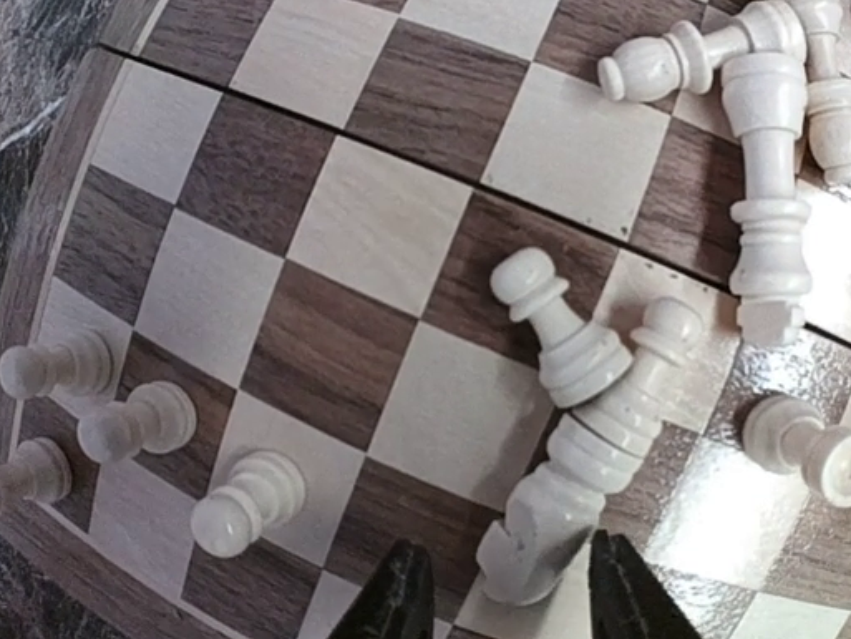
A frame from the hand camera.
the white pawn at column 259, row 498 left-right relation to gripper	Left
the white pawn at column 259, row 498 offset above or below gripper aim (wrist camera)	Up 0.008 metres
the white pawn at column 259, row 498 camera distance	0.094 metres
